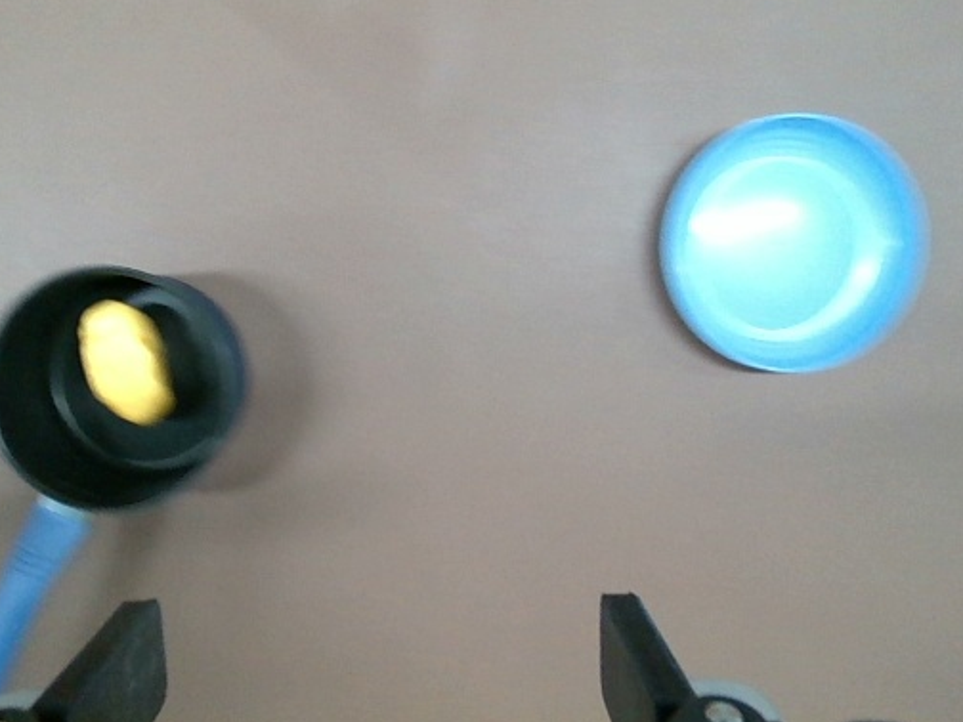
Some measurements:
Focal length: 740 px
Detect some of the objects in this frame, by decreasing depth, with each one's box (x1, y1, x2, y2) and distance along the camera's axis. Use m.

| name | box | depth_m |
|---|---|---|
| blue plate | [659, 115, 929, 372] | 0.583 |
| yellow food toy | [78, 300, 176, 426] | 0.530 |

